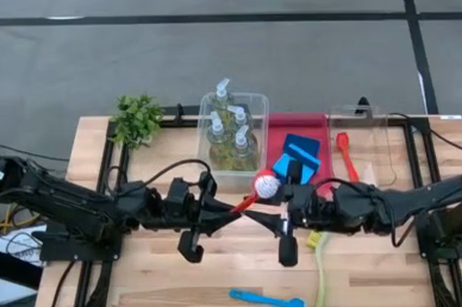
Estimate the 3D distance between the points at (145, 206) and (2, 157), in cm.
28.8
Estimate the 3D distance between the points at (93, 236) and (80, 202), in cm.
20.2
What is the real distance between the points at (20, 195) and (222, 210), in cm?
37.1
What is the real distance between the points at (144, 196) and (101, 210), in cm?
12.1
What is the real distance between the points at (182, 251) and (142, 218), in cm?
11.1
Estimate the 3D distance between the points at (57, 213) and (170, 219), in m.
0.28
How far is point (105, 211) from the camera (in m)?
0.75
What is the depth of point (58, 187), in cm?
71.0
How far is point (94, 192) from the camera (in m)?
0.75
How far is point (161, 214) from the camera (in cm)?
74.2
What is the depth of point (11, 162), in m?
0.72
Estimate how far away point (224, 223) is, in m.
0.73
